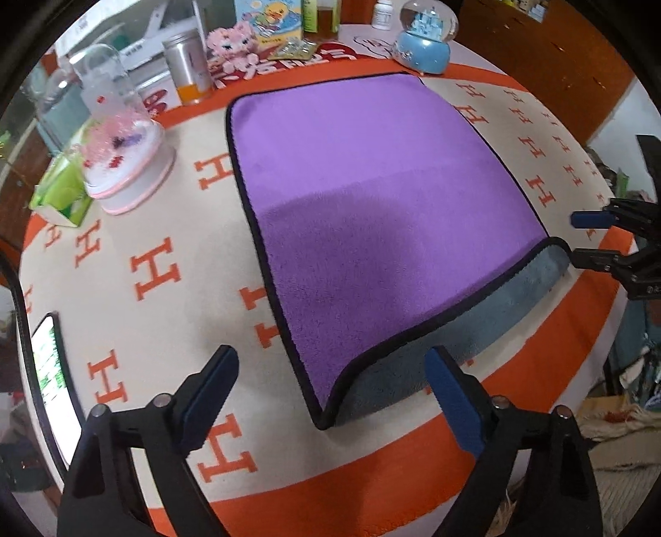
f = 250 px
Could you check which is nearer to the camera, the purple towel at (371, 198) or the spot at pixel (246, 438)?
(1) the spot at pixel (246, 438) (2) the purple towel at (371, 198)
(1) the spot at pixel (246, 438)

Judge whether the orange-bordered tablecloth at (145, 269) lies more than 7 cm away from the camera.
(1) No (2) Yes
(2) Yes

